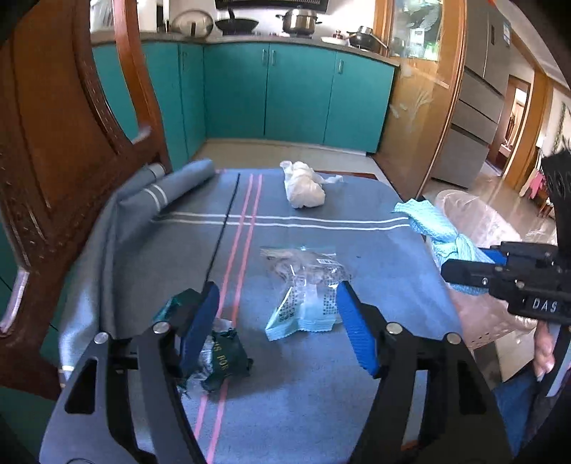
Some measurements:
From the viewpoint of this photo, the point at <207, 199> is 303 mm away.
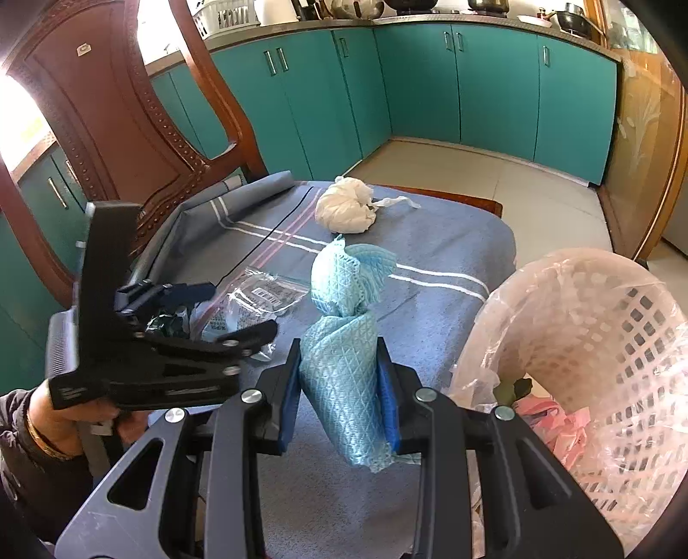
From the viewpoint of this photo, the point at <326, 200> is 276 mm away.
